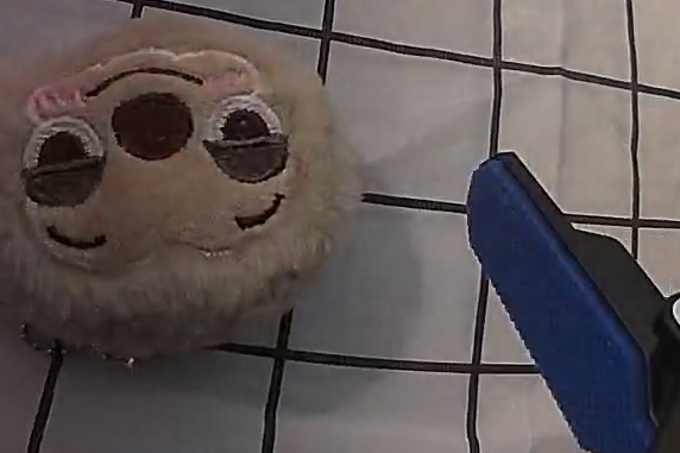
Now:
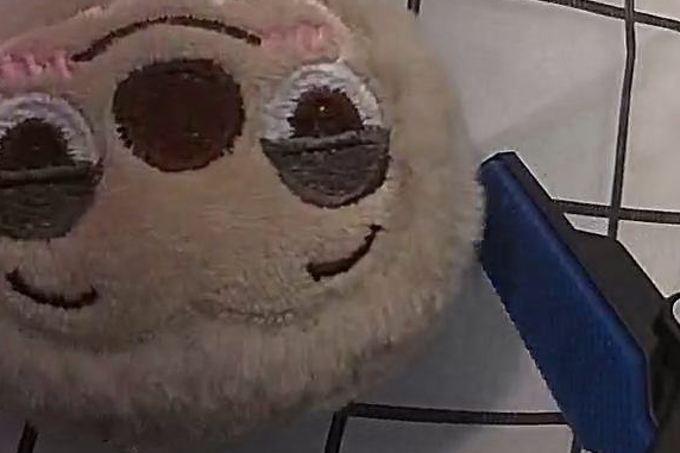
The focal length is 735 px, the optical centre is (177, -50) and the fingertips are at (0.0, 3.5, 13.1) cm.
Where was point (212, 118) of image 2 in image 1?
[173, 128]
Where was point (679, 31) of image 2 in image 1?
[540, 73]
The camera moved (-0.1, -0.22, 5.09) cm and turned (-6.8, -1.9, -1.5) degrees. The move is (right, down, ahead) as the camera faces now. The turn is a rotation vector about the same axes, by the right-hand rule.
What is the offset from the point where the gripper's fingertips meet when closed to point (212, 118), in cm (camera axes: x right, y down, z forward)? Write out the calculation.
Same point in image 1: (173, 128)
Lens distortion: small
Without the rotation = (173, 128) rotated by (6.8, 1.9, 1.5) degrees = (194, 38)
Disparity in y = 38 - 118 = -80 px
Pixels from centre = 38 - (-50) = 88 px
Depth = (focal length * move down - pixels from centre * move ahead) / disparity = (735 * (-0.22) - 88 * 5.09) / (-80) = (-161.7 - 447.92) / (-80) = -609.62 / (-80) = 7.6 cm
Right of the camera = (x - centre x) * depth / focal length = (212 - 177) * 7.6 / 735 = 0.4 cm
Down from the camera = (y - centre y) * depth / focal length = (118 - (-50)) * 7.6 / 735 = 1.7 cm
Offset = (right, down, depth) - fingertips = (0.4, 1.7, 7.6) - (0.0, 3.5, 13.1) = (0.4, -1.8, -5.5) cm
Between the fingers? no
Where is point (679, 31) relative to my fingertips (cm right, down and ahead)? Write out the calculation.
Same point in image 1: (540, 73)
Lens distortion: too large to triangulate
Estimated depth ~ 12.3 cm
Right of the camera ~ 10.2 cm
Down from the camera ~ 1.6 cm
Offset = (right, down, depth) - fingertips = (10.2, 1.6, 12.3) - (0.0, 3.5, 13.1) = (10.2, -1.9, -0.8) cm
Between the fingers? no
